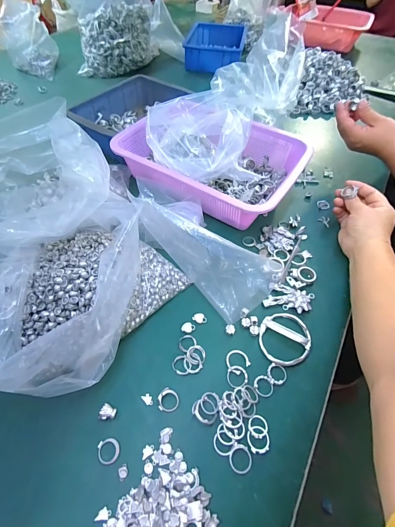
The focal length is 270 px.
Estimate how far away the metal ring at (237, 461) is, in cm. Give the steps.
Edges: (240, 443), (240, 474)
Real size ≈ 3.0 cm
Size in pixels = 474 - 443 = 31 px
Depth = focal length * real size / size in pixels = 270 * 3.0 / 31 = 26.1 cm
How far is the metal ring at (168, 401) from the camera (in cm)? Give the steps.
Edges: (168, 387), (168, 412)
Real size ≈ 2.8 cm
Size in pixels = 412 - 387 = 25 px
Depth = focal length * real size / size in pixels = 270 * 2.8 / 25 = 30.2 cm
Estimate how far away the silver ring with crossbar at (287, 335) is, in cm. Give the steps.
Edges: (284, 313), (284, 367)
Real size ≈ 6.6 cm
Size in pixels = 367 - 313 = 54 px
Depth = focal length * real size / size in pixels = 270 * 6.6 / 54 = 33.0 cm
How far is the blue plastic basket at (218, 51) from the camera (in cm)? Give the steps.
Edges: (182, 45), (244, 45)
Real size ≈ 20.6 cm
Size in pixels = 244 - 182 = 62 px
Depth = focal length * real size / size in pixels = 270 * 20.6 / 62 = 89.7 cm
